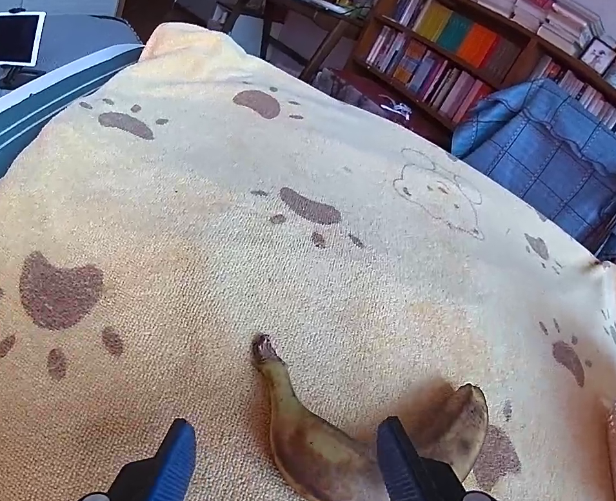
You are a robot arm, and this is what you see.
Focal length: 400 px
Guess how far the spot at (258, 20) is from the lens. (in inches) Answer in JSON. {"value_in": 102.6}
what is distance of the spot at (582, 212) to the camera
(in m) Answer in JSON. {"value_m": 0.956}
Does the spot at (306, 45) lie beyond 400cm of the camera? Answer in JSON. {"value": false}
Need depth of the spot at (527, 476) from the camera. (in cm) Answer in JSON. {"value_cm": 17.9}
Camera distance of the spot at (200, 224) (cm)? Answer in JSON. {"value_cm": 20.5}
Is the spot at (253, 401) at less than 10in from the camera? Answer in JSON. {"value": true}
